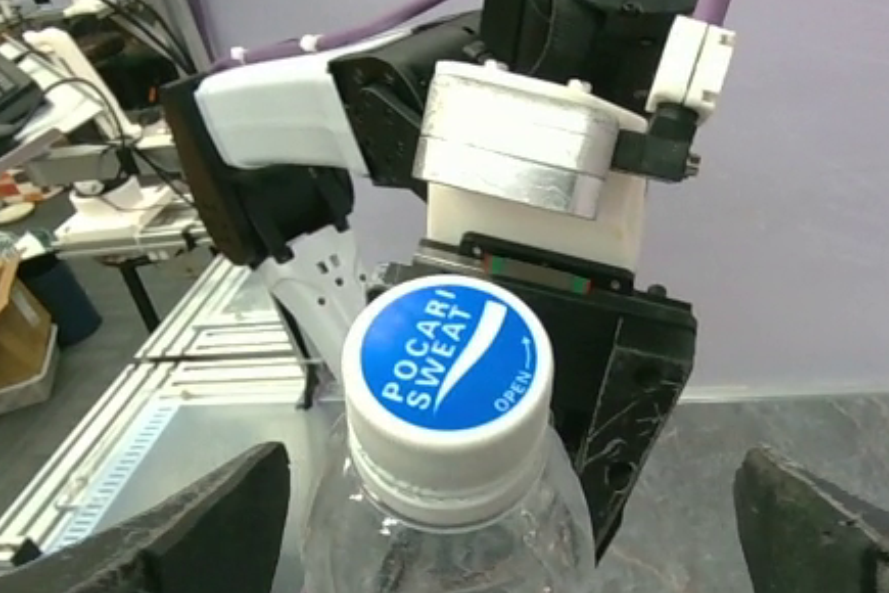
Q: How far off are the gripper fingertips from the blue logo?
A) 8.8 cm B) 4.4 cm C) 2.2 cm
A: B
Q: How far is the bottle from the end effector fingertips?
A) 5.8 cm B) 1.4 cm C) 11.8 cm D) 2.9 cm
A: D
